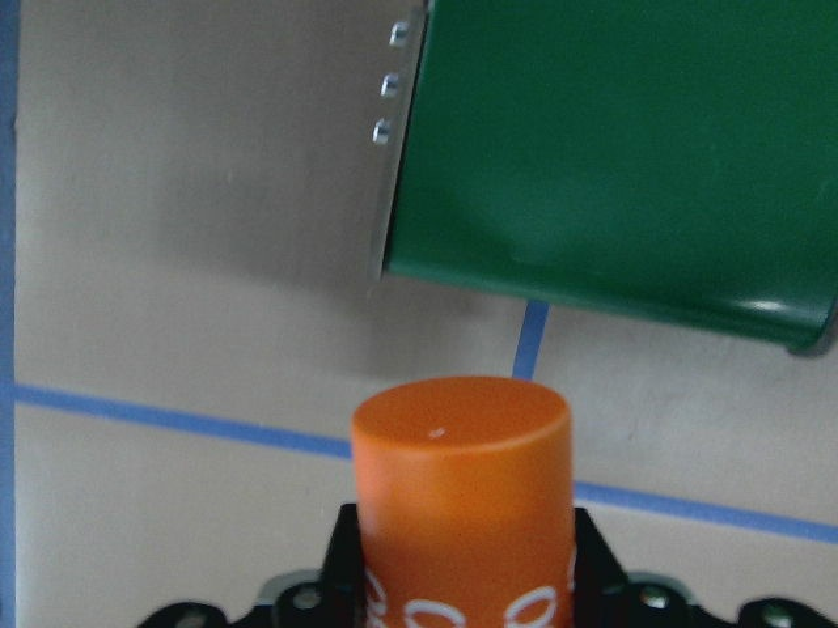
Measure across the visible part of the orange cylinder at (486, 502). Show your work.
Physical size ≈ 4.4 cm
Opposite edges: (358, 502), (571, 502)
Apparent size = 571 − 358 = 213 px
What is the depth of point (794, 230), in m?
0.192
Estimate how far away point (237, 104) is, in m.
0.252
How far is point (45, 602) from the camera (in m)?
0.315
